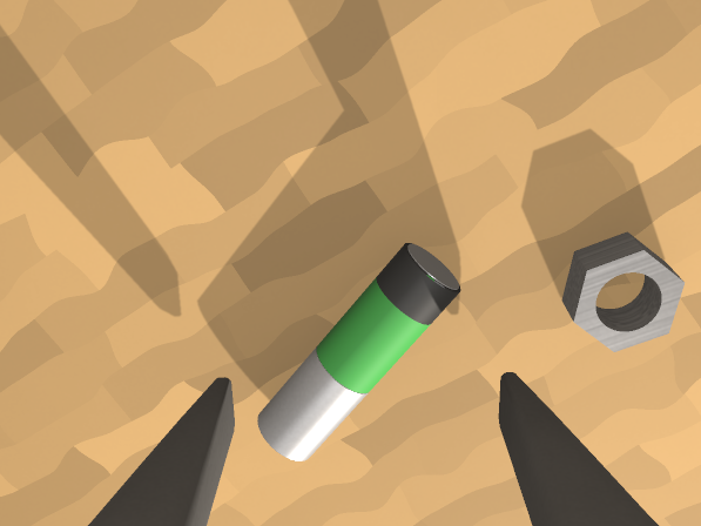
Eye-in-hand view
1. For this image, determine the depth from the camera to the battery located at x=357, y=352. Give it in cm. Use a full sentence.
The battery located at x=357, y=352 lies at roughly 15.4 cm from the camera.
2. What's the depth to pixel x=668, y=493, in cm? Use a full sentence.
Pixel x=668, y=493 has a depth from the camera of 18.3 cm.
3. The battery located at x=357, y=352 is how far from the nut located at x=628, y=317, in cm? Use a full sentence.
The actual distance between the nut located at x=628, y=317 and the battery located at x=357, y=352 is close to 5.6 cm.
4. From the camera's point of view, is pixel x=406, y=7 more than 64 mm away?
Yep.
